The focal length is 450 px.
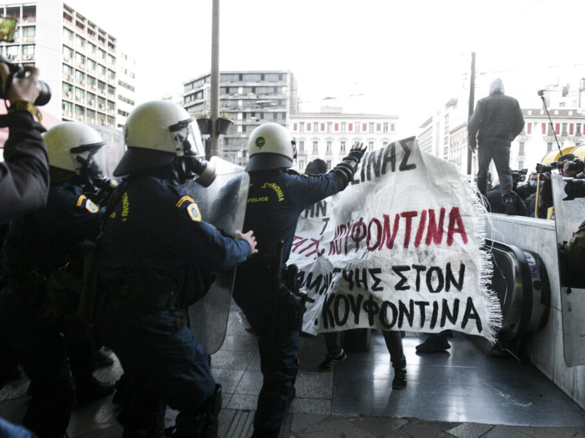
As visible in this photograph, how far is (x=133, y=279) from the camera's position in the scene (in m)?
2.12

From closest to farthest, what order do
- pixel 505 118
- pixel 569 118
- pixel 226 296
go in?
pixel 226 296 < pixel 505 118 < pixel 569 118

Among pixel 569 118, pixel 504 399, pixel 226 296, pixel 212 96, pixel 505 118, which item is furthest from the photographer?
pixel 569 118

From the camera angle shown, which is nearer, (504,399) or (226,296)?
(226,296)

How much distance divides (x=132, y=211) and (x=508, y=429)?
110 inches

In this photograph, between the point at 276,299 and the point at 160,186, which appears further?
the point at 276,299

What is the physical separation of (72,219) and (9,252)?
41 cm

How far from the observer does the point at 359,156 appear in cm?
371

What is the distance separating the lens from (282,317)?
2861 mm

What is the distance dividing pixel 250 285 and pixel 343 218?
1.40 meters

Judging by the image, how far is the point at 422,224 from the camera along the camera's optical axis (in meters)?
3.44

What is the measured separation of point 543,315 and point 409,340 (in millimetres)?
1495

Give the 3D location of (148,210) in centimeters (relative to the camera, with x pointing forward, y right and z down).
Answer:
(217, -70, -4)

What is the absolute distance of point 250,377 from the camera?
13.3 feet

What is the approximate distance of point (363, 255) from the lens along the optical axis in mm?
3688

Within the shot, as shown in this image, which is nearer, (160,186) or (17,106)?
(17,106)

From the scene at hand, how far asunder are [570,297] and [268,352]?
6.71ft

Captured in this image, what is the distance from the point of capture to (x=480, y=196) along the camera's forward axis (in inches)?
129

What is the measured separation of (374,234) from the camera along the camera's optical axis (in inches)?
145

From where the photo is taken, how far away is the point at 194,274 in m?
2.37

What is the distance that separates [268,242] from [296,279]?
0.33 metres

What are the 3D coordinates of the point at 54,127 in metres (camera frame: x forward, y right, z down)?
(3.09, -1.65, -0.63)

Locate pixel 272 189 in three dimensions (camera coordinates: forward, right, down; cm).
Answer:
(318, -14, -21)
